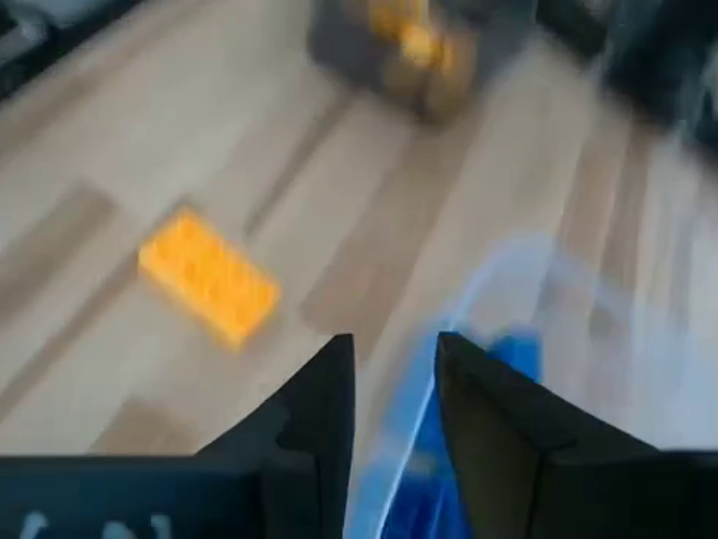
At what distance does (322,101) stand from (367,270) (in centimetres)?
12.5

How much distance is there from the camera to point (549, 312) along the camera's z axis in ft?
1.081

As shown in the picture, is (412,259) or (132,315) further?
(412,259)

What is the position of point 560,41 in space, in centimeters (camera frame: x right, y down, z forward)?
(19.8, -22.5, 48.0)

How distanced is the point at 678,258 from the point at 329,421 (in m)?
0.446

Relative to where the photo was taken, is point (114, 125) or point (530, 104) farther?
point (530, 104)

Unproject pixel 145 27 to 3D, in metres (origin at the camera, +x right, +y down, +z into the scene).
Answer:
(-0.132, -0.149, 0.293)

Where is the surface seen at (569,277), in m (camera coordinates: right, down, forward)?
(0.151, 0.006, 0.351)

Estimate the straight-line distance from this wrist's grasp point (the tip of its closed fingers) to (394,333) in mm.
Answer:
167

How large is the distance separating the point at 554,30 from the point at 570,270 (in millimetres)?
266

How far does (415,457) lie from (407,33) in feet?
0.790

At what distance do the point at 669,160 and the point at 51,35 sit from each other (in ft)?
1.710

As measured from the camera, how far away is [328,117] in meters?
0.323

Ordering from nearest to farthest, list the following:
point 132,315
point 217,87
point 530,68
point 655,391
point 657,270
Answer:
point 132,315
point 217,87
point 655,391
point 657,270
point 530,68

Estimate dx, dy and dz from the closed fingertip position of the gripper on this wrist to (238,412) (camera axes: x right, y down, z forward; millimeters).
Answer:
(-64, 48, 115)

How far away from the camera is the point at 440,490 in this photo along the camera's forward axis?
22.0 centimetres

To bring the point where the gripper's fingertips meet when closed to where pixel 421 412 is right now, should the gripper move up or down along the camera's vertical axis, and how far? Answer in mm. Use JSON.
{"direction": "down", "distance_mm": 52}

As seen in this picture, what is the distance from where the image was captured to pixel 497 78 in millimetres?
420

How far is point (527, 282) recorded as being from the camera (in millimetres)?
333

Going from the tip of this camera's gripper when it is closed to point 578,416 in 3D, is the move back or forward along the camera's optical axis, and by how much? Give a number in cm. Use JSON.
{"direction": "back", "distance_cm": 4.1}

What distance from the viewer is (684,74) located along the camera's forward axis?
46.5cm

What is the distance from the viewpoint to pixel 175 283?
21.6 cm

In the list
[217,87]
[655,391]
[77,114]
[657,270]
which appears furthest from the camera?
[657,270]

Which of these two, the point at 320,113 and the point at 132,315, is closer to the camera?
the point at 132,315

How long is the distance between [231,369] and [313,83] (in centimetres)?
20.4

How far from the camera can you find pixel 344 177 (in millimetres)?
307

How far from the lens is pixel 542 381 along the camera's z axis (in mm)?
303
